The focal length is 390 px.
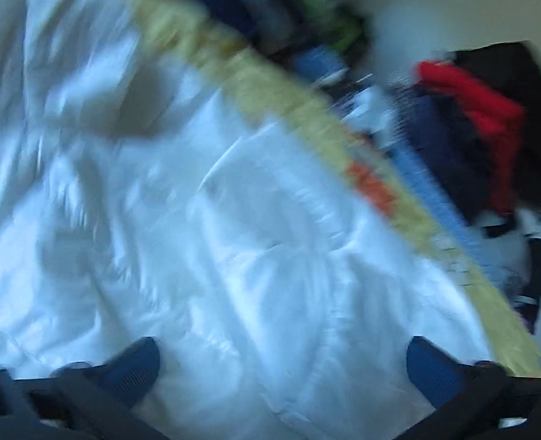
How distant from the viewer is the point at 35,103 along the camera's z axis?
0.492 ft

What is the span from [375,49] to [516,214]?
140.2 centimetres

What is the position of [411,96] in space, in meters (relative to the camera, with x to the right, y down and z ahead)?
(0.556, -0.497, 1.436)

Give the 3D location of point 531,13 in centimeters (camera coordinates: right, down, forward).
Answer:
(148.3, -123.1, 165.6)

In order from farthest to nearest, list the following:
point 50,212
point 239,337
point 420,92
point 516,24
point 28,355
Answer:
point 516,24 > point 420,92 > point 239,337 > point 50,212 > point 28,355

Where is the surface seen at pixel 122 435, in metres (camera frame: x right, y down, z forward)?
(-0.029, 0.041, 0.063)

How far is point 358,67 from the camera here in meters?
2.321

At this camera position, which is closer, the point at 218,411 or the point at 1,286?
the point at 1,286

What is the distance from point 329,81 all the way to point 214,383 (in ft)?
2.070

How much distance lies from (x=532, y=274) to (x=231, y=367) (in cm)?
191.0

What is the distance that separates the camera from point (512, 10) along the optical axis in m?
1.727

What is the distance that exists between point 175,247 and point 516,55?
5.861 feet

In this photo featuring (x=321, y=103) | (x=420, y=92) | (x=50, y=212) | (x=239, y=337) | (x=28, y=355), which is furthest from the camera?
(x=420, y=92)

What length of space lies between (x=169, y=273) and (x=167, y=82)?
5.14 inches

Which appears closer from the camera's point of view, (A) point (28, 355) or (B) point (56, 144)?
(A) point (28, 355)

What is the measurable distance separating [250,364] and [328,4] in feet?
6.745

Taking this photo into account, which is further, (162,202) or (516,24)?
(516,24)

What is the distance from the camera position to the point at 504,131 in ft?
4.105

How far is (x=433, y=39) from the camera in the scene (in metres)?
2.054

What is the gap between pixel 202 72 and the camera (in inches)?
14.20

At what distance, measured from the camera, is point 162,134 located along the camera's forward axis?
22.3 centimetres

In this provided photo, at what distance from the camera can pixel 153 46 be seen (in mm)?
320

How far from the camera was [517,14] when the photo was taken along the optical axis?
67.40 inches
